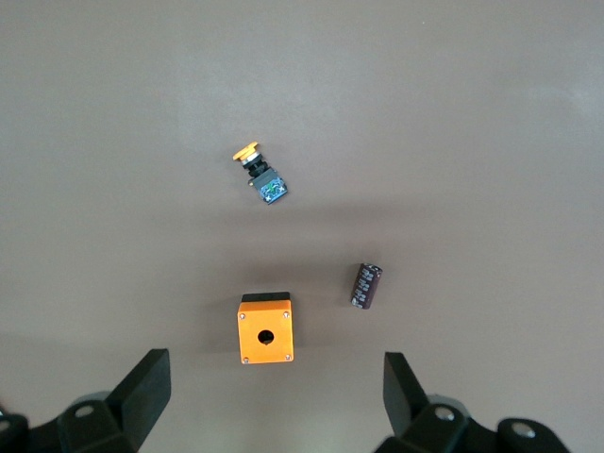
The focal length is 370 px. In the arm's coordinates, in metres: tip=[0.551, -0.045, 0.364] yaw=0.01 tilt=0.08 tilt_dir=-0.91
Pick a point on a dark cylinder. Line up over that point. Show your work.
Dark cylinder: pixel (370, 274)
Where the gripper would land: (281, 223)
Gap right in the image ≈ 0.125 m
Gap up in the image ≈ -0.073 m
Image right, in the arm's axes = (cos(yaw), sin(yaw)) = (cos(0.01), sin(0.01)) = (1.000, 0.010)
Image up, in the arm's axes = (-sin(yaw), cos(yaw)) = (-0.010, 1.000)
Move = gap right × image right + gap up × image up = 0.125 × (1.000, 0.010) + (-0.073) × (-0.010, 1.000) = (0.126, -0.072) m
New position = tip + move = (0.551, -0.045) + (0.126, -0.072) = (0.677, -0.117) m
Length of the move = √(0.126² + (-0.072)²) = 0.145 m
Already lined up (within 0.02 m)? 0.145 ≥ 0.02, so no
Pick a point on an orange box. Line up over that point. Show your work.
Orange box: pixel (265, 313)
Where the gripper would land: (281, 223)
Gap right in the image ≈ -0.024 m
Gap up in the image ≈ -0.114 m
Image right, in the arm's axes = (cos(yaw), sin(yaw)) = (cos(0.01), sin(0.01)) = (1.000, 0.010)
Image up, in the arm's axes = (-sin(yaw), cos(yaw)) = (-0.010, 1.000)
Move = gap right × image right + gap up × image up = -0.024 × (1.000, 0.010) + (-0.114) × (-0.010, 1.000) = (-0.023, -0.114) m
New position = tip + move = (0.551, -0.045) + (-0.023, -0.114) = (0.528, -0.159) m
Length of the move = √((-0.023)² + (-0.114)²) = 0.116 m
Already lined up (within 0.02 m)? 0.116 ≥ 0.02, so no
